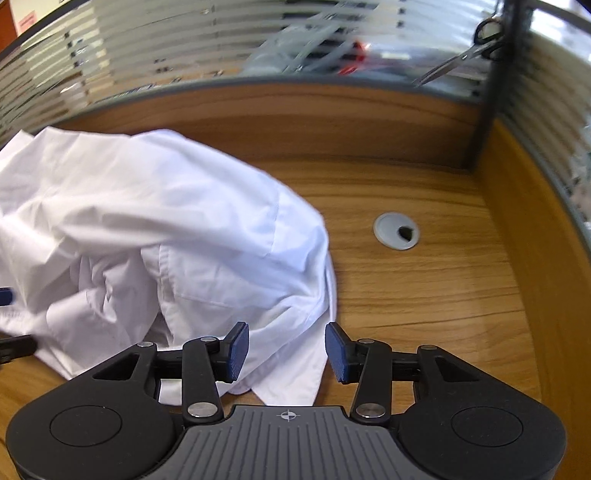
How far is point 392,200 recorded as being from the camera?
401mm

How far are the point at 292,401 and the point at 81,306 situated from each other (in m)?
0.209

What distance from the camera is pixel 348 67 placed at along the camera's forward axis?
0.341 meters

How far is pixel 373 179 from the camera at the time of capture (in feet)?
1.405

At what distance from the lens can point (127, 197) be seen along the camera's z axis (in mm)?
230

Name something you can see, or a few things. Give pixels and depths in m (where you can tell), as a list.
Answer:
- shirt [177,222]: 0.219 m
- grey cable grommet [397,230]

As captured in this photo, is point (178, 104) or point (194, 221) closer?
point (194, 221)

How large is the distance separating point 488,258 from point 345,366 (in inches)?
13.82

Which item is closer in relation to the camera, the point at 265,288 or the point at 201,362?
the point at 201,362

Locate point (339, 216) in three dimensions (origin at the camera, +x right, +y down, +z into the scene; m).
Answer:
(0.058, -0.031, 0.384)

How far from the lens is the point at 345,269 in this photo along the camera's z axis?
336 millimetres

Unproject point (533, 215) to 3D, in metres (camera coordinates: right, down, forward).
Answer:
(0.299, -0.036, 0.272)

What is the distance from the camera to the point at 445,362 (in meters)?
0.076

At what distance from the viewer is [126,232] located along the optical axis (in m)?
0.217

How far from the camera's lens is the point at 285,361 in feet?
0.837

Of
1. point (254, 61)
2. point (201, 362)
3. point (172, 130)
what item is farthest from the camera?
point (172, 130)

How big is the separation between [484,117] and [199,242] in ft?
1.406

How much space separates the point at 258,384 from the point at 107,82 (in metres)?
0.486
